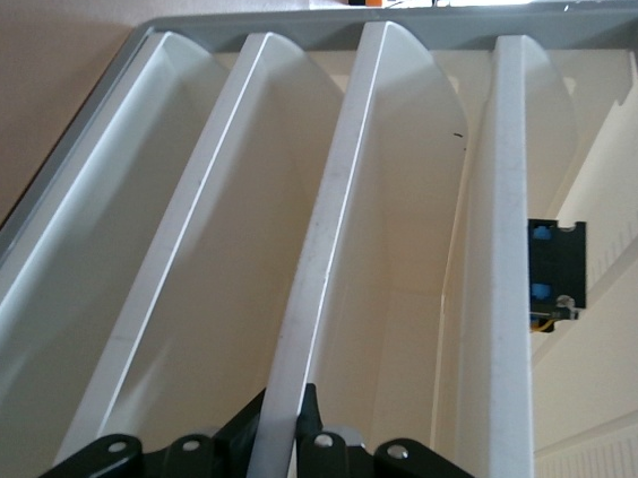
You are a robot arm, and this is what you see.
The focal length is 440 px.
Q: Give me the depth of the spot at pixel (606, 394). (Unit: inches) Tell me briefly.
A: 8.8 inches.
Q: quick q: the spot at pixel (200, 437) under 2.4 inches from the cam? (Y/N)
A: N
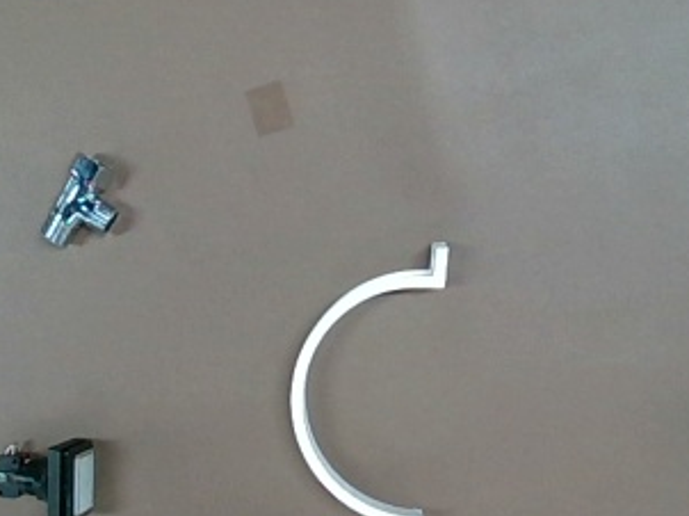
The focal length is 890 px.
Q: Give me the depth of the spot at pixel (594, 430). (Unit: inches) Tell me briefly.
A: 22.3 inches.
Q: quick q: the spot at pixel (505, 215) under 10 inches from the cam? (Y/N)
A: N
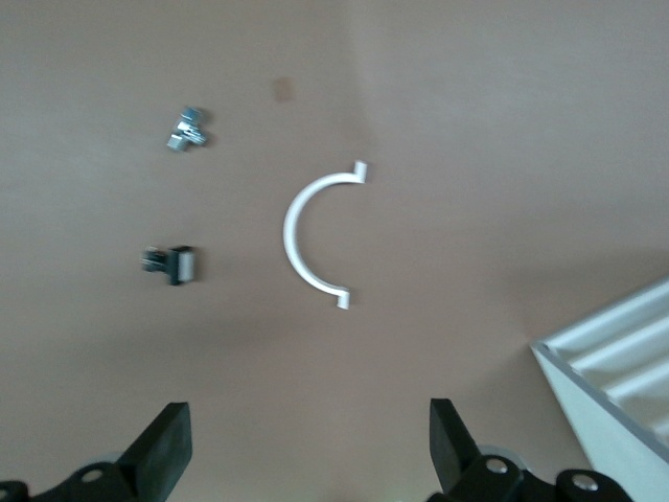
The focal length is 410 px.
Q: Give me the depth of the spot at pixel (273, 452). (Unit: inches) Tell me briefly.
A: 24.4 inches.
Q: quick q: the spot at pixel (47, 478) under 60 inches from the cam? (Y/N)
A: Y
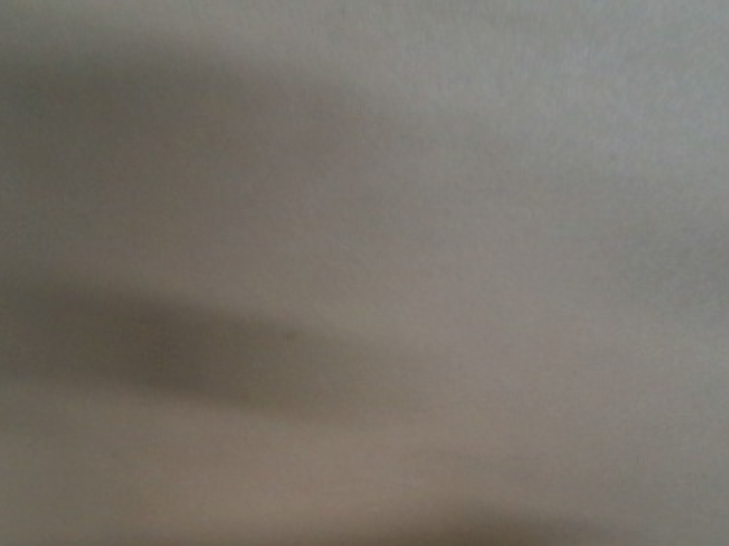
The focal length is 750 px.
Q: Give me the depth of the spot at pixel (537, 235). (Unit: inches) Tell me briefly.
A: 10.9 inches.
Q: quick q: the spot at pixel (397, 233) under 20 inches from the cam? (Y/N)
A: Y
